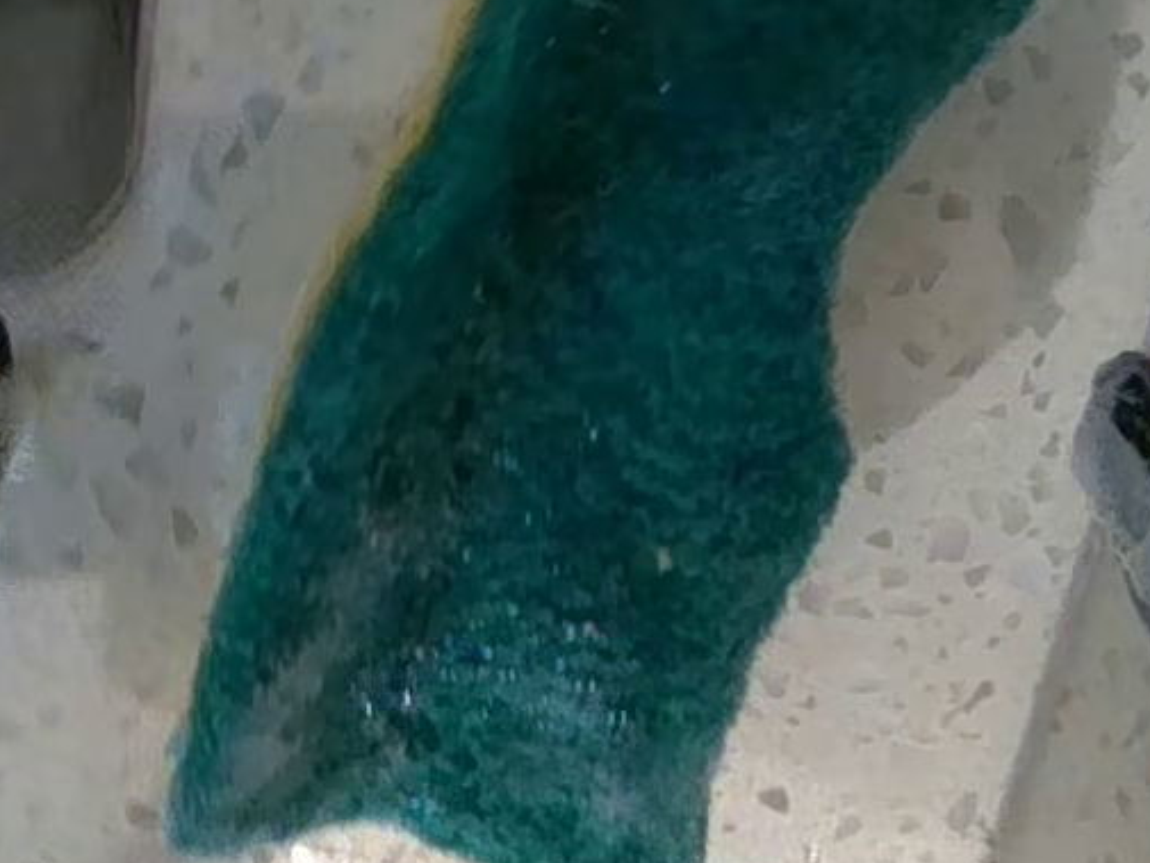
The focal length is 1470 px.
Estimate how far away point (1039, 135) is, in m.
0.137
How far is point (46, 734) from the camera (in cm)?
14.4
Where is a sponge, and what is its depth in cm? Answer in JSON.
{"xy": [554, 463], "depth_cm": 12.6}
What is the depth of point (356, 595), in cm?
12.8
